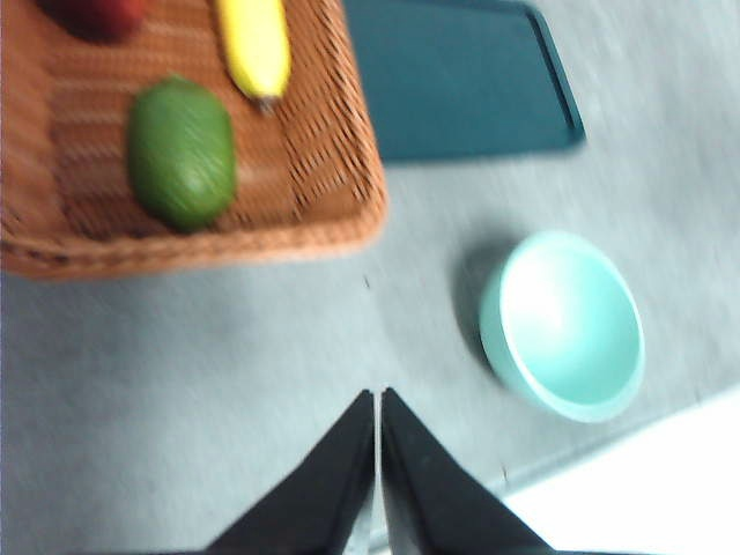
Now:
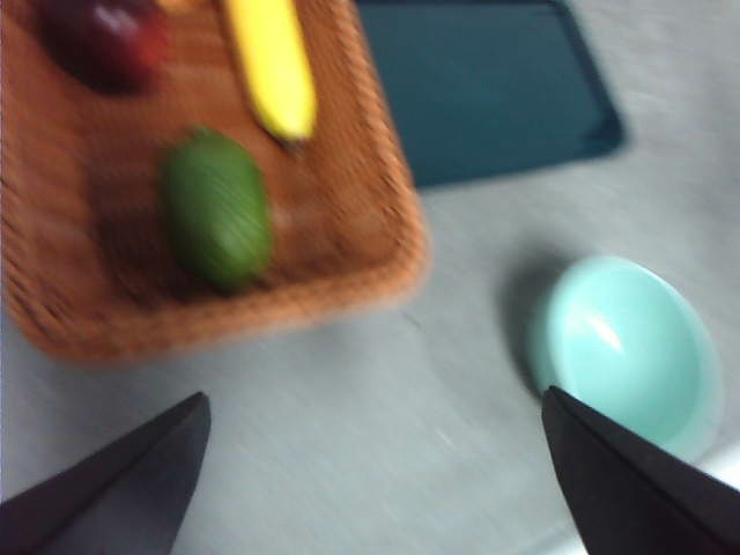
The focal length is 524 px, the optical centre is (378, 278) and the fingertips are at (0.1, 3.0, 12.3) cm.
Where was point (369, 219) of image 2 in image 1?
[332, 176]
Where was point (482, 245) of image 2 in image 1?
[441, 222]
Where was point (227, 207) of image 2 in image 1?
[196, 149]
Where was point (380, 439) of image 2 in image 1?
[327, 387]
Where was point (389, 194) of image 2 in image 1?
[352, 152]
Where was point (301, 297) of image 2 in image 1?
[260, 240]
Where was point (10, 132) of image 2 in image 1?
out of view
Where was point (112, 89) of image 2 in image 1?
[91, 37]
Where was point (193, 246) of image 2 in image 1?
[157, 182]
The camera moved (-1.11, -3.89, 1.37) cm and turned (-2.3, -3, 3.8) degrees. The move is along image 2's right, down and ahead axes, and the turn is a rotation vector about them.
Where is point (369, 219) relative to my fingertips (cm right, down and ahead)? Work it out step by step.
In image 1: (332, 176)
Lens distortion: small
Without the rotation = (332, 176) rotated by (2.3, 3, -3.8) degrees = (352, 157)
Shift in y = 157 - 219 = -62 px
Pixels from centre = 157 - 278 = -121 px
Depth = (focal length × move down - pixels from centre × move ahead) / shift = (524 × (-3.89) - (-121) × 1.37) / (-62) = (-2038.36 - (-165.77)) / (-62) = -1872.59 / (-62) = 30.2 cm
Right of the camera = (x - centre x) × depth / focal length = (369 - 378) × 30.2 / 524 = -0.5 cm
Down from the camera = (y - centre y) × depth / focal length = (219 - 278) × 30.2 / 524 = -3.4 cm
Offset = (right, down, depth) - fingertips = (-0.5, -3.4, 30.2) - (0.1, 3.0, 12.3) = (-0.6, -6.4, 17.9) cm
Between the fingers? no
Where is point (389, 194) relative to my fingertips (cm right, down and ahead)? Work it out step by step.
In image 1: (352, 152)
Lens distortion: small
Without the rotation = (352, 152) rotated by (2.3, 3, -3.8) degrees = (370, 131)
Shift in y = 131 - 194 = -63 px
Pixels from centre = 131 - 278 = -147 px
Depth = (focal length × move down - pixels from centre × move ahead) / shift = (524 × (-3.89) - (-147) × 1.37) / (-63) = (-2038.36 - (-201.39)) / (-63) = -1836.97 / (-63) = 29.2 cm
Right of the camera = (x - centre x) × depth / focal length = (389 - 378) × 29.2 / 524 = 0.6 cm
Down from the camera = (y - centre y) × depth / focal length = (194 - 278) × 29.2 / 524 = -4.7 cm
Offset = (right, down, depth) - fingertips = (0.6, -4.7, 29.2) - (0.1, 3.0, 12.3) = (0.5, -7.7, 16.9) cm
Between the fingers? no
